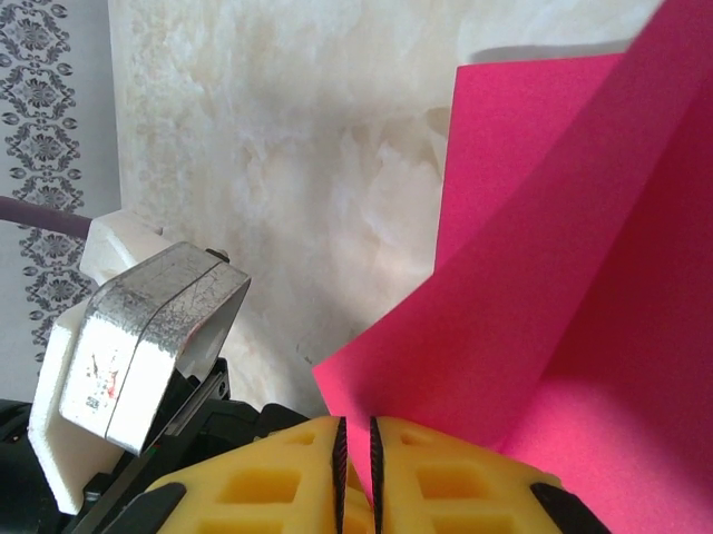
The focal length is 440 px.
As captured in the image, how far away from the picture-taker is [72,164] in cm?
52.6

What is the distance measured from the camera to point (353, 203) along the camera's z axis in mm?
161

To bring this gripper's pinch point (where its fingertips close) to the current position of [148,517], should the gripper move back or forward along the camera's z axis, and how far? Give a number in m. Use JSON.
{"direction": "back", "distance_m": 0.037}

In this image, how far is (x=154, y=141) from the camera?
37.5cm

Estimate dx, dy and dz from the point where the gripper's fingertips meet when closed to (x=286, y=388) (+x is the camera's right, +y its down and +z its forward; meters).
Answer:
(-0.036, 0.024, 0.128)

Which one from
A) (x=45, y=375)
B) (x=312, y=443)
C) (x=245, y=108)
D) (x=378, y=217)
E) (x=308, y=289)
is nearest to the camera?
(x=312, y=443)

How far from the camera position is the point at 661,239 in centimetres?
7.7

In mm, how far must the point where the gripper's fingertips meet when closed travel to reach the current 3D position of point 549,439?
44

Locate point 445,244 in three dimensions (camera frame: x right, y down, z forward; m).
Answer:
(0.026, -0.008, 0.127)

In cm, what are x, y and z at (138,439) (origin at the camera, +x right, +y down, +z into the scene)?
(-5.1, 4.0, 10.2)

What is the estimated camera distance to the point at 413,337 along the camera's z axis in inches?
3.33

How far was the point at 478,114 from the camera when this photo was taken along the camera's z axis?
112mm

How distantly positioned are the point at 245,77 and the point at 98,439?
17.6cm

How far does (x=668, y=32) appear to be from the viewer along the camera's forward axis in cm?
7.7

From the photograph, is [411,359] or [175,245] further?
[175,245]

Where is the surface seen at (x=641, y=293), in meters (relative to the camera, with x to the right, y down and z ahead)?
(0.053, 0.004, 0.080)

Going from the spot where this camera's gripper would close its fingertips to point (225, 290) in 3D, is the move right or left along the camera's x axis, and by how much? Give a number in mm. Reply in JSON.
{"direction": "left", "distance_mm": 34}

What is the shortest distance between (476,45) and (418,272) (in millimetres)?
65

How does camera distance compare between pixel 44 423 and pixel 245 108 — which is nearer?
pixel 44 423

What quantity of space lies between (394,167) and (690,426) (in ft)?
0.330

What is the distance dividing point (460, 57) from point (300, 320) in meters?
0.129

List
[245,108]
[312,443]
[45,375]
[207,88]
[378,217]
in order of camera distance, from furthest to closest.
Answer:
[207,88] > [245,108] > [378,217] > [45,375] > [312,443]

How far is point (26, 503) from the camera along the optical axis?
13.1 centimetres

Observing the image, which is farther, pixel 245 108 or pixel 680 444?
pixel 245 108

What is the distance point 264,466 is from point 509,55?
10.5 cm

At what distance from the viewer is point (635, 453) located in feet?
0.285
